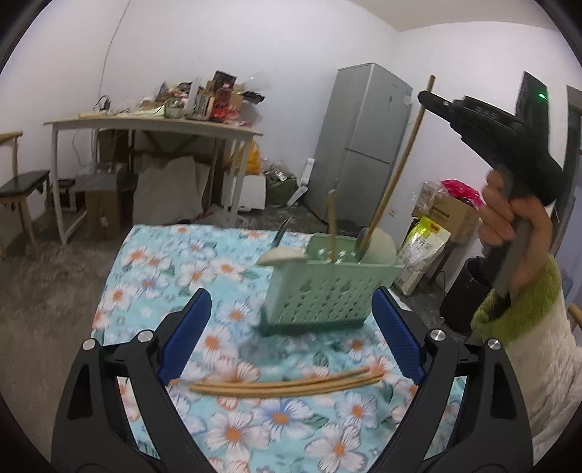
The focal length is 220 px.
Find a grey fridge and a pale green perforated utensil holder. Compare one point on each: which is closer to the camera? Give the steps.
Grey fridge: at (368, 109), depth ~ 168.3 cm
Pale green perforated utensil holder: at (314, 294), depth ~ 28.4 cm
Comparison: 28.4 < 168.3
Closer to the camera: pale green perforated utensil holder
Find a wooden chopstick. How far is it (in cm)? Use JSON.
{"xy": [332, 386], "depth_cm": 23.2}
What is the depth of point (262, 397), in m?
0.204
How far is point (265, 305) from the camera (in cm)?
32.2
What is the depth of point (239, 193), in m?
1.049
